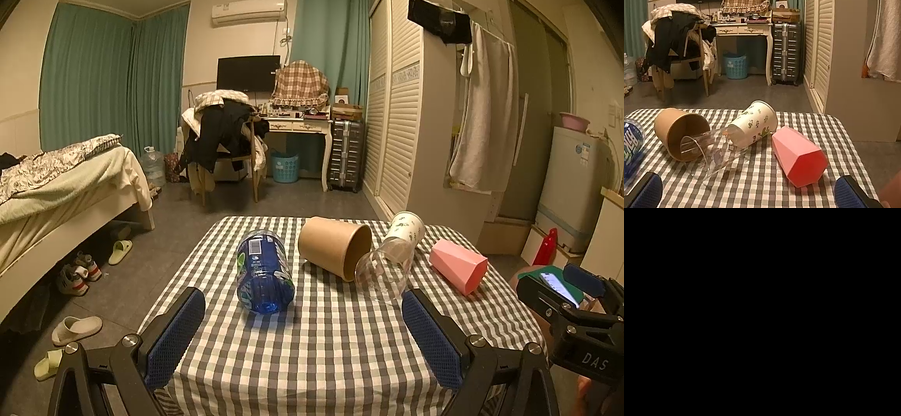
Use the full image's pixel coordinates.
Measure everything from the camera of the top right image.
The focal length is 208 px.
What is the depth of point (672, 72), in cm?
241.1
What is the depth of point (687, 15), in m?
1.575
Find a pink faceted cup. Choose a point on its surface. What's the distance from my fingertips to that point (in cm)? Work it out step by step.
Where the fingertips would meet: at (751, 172), depth ≈ 12.9 cm
Pink faceted cup: at (798, 157), depth ≈ 27.2 cm
Forward = object depth - fingertip depth = 27.2 - 12.9 = 14.3 cm
Right of the fingertips ≈ 6.4 cm
Down from the fingertips ≈ 2.2 cm
Distance = √(forward² + right² + down²) = √(14.3² + 6.4² + 2.2²) = 15.8 cm
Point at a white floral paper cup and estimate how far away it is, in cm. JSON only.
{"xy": [754, 121], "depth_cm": 38.1}
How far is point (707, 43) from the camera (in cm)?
189.7
